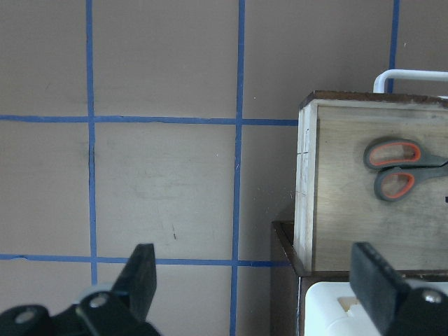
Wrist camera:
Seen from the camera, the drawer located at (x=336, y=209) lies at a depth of 16.3 in.
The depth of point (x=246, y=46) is 20.3 in.
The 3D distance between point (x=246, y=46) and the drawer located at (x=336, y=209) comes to 11.3 in.
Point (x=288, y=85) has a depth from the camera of 20.5 in.
